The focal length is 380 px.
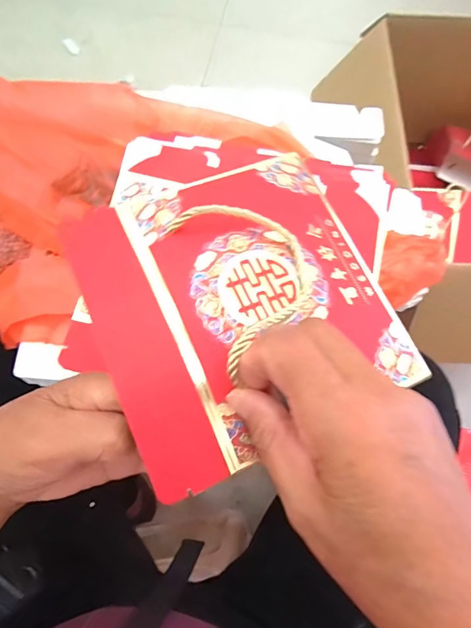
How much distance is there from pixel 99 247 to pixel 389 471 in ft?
0.609

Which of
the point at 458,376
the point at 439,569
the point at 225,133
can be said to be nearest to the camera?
the point at 439,569

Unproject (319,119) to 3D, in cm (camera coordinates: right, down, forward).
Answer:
(8.8, -20.5, 40.5)

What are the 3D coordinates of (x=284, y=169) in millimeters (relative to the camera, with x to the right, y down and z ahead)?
(34, -100, 267)

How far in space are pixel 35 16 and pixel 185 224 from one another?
1510 millimetres

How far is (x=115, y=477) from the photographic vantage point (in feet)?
0.807

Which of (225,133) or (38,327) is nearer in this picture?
(38,327)

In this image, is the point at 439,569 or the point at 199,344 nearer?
the point at 439,569

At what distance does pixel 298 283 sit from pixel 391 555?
0.145 metres

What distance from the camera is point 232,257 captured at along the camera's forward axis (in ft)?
0.762

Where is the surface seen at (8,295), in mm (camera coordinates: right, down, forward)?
(-205, -17, 348)

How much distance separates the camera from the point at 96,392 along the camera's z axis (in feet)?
0.709

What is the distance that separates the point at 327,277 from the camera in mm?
239

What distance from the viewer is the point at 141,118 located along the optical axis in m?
0.376

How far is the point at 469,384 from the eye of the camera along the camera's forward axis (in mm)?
846

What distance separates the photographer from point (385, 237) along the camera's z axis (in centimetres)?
35.4

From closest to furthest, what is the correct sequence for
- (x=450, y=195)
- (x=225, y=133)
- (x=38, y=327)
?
(x=38, y=327) → (x=225, y=133) → (x=450, y=195)

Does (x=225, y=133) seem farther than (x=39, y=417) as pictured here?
Yes

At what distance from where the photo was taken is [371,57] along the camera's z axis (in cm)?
66.9

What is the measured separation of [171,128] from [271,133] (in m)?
0.100

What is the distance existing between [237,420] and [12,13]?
1.610m

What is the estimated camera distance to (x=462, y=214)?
71.5 cm

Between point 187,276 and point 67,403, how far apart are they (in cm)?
9.7
